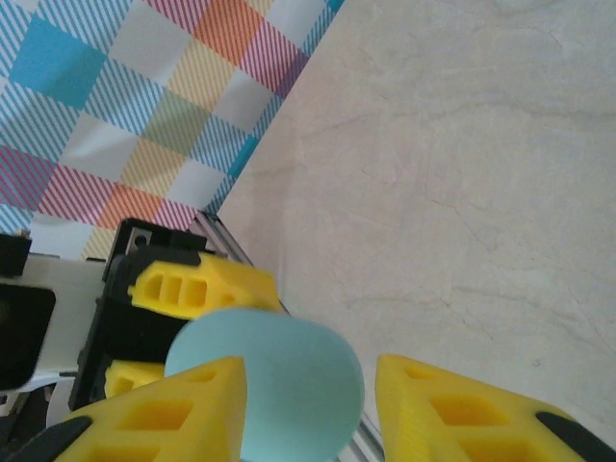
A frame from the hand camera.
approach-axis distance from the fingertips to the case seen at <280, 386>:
0.3 inches
